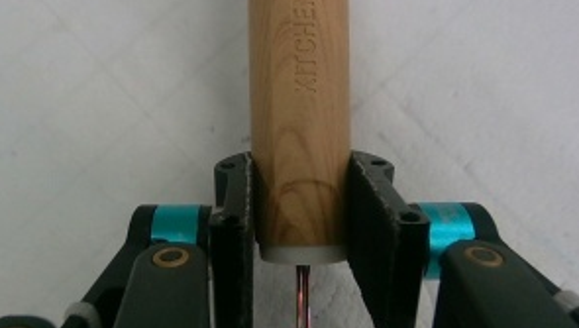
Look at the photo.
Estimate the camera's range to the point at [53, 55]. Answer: About 12.1 centimeters.
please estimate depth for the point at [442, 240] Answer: 7.5 centimeters, roughly.
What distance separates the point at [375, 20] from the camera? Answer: Maybe 13.2 centimeters.
